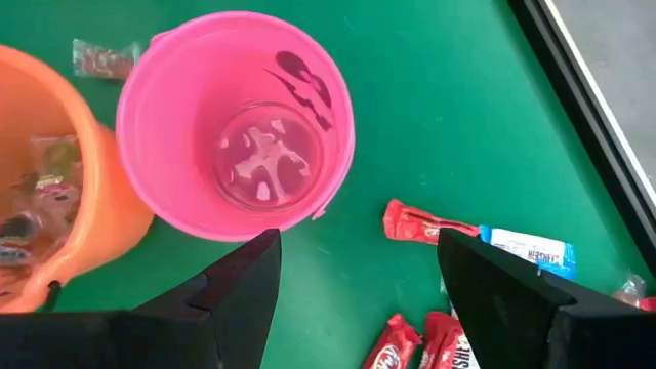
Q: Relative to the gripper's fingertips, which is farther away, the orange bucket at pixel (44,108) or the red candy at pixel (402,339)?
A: The orange bucket.
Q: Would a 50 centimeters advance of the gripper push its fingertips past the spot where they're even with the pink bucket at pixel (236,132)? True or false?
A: True.
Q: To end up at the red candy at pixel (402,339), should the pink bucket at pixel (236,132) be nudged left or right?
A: Right.
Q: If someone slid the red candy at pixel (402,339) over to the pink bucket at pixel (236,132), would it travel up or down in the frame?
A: Up.
